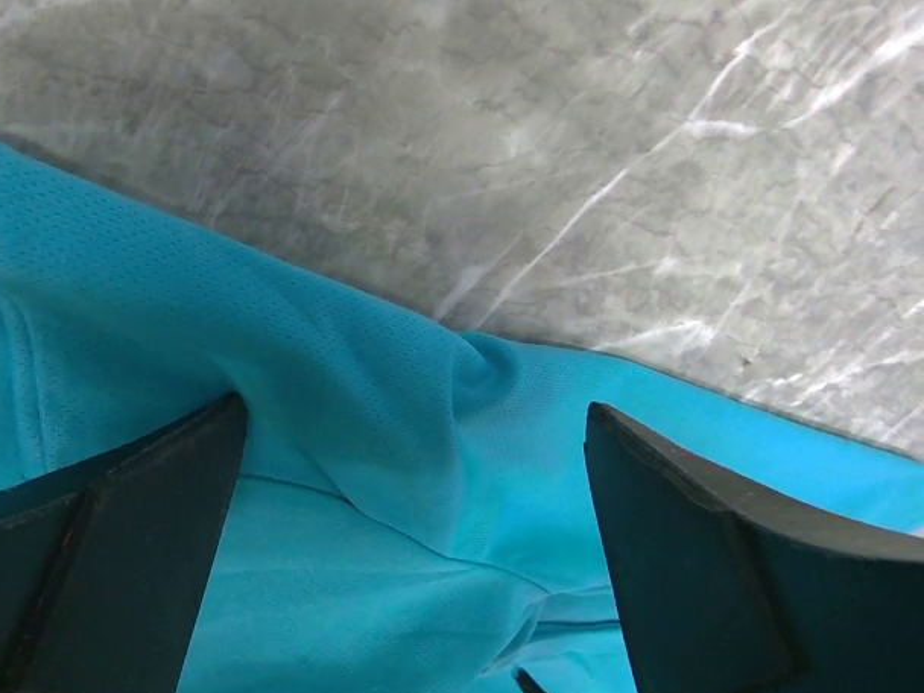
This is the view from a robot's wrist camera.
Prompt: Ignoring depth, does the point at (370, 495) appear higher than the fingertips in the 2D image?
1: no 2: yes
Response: 1

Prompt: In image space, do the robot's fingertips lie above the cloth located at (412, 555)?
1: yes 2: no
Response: 1

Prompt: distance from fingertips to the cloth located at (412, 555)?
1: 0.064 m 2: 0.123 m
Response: 1

